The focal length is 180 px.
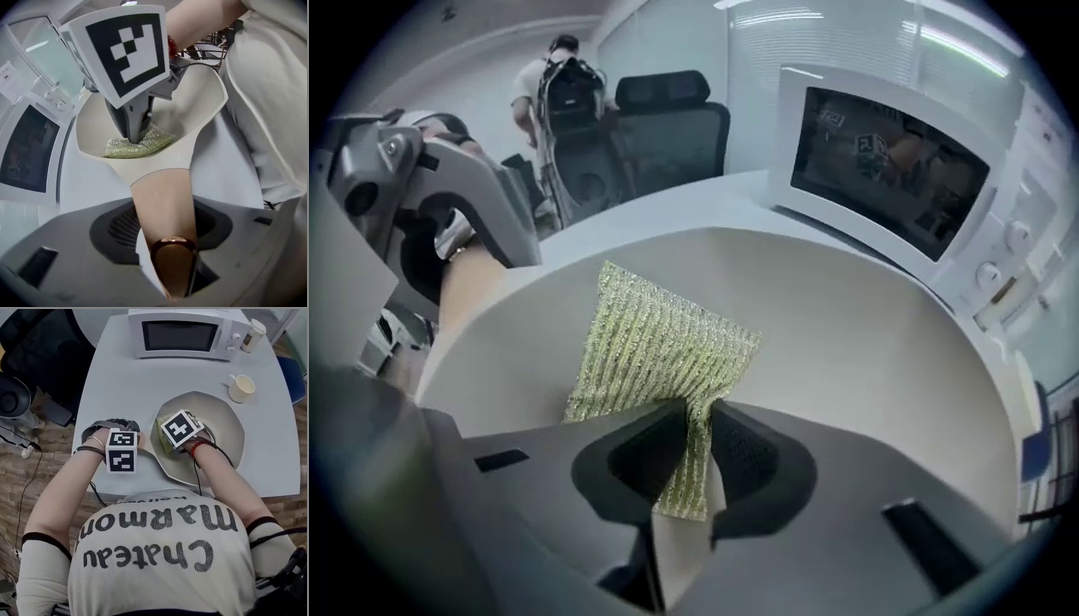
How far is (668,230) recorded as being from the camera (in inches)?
10.91

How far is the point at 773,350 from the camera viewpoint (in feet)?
0.470

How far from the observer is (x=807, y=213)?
0.268 meters

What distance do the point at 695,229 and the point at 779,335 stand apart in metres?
0.207

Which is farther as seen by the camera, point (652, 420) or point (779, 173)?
point (779, 173)

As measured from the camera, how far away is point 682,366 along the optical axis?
10.9 cm

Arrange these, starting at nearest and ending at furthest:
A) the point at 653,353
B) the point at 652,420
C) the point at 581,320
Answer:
the point at 652,420
the point at 653,353
the point at 581,320

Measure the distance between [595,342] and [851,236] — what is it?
0.397 m

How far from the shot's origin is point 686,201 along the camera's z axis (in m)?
0.356

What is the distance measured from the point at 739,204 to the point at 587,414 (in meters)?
0.401

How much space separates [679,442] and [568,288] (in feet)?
0.724

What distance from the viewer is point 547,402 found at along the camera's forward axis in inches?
4.64

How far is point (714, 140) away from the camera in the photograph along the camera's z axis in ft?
1.981

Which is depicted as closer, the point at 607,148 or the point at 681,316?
the point at 681,316

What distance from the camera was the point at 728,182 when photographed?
440 mm

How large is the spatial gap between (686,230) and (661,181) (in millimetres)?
601

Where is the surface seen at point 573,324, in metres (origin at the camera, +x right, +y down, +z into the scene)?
(-0.131, 0.018, 0.169)

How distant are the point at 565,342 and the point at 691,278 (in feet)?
0.490

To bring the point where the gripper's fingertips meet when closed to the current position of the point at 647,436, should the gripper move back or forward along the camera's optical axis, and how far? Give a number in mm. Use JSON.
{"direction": "back", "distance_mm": 41}

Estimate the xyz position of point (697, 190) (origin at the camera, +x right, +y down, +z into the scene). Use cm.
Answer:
(-0.1, -29.1, 40.1)

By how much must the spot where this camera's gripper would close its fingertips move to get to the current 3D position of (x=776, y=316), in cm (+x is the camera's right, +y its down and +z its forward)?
(8.1, -4.6, 5.8)

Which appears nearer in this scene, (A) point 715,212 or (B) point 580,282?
(B) point 580,282

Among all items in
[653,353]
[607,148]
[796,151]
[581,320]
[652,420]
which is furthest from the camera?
[607,148]

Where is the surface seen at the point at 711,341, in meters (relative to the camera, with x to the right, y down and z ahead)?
(0.008, 0.020, 0.113)

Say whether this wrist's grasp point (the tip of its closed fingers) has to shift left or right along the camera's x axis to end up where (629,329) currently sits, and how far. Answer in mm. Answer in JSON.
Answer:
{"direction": "left", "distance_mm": 35}

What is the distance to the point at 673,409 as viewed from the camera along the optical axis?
9.3 cm

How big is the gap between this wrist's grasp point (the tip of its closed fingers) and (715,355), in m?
0.030
